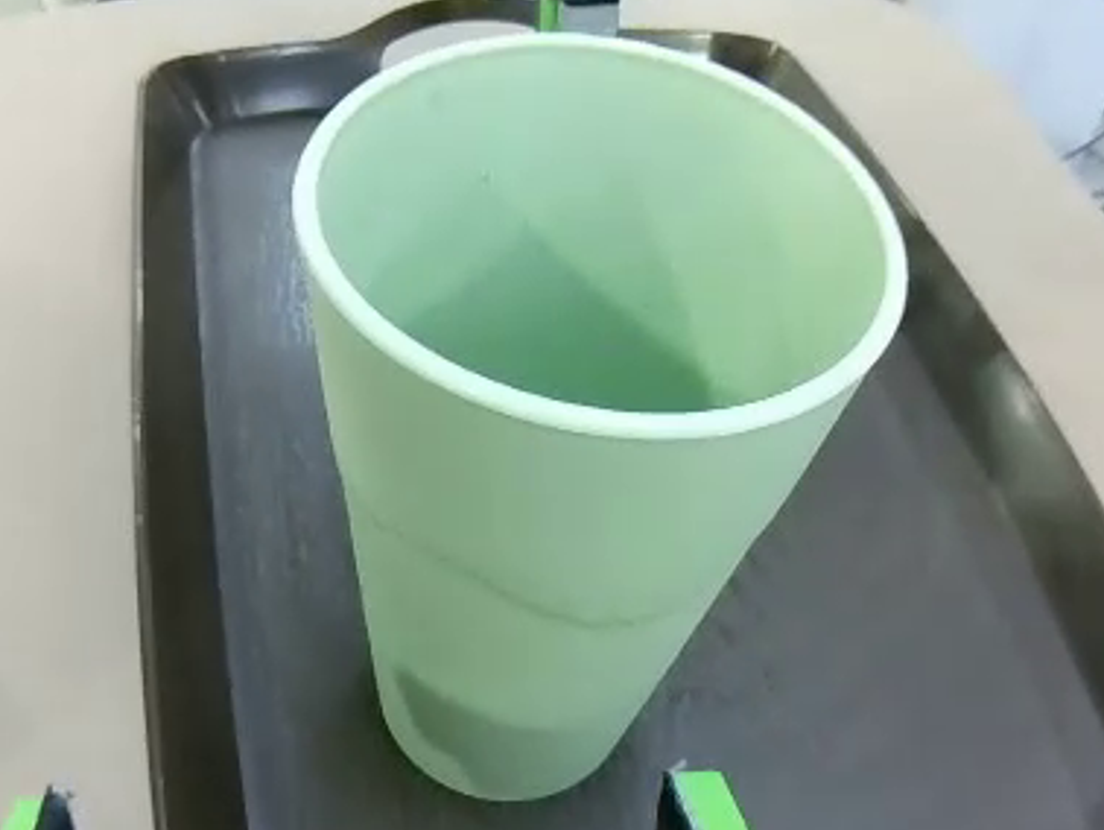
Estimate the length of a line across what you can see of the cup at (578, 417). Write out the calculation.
Actual size ≈ 8.0 cm
Opposite edges: (292, 219), (753, 539)
Size in the image = √((753 − 292)² + (539 − 219)²) = 561 px
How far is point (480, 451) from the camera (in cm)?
13.0
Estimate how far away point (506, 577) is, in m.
0.155
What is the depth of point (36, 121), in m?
0.420
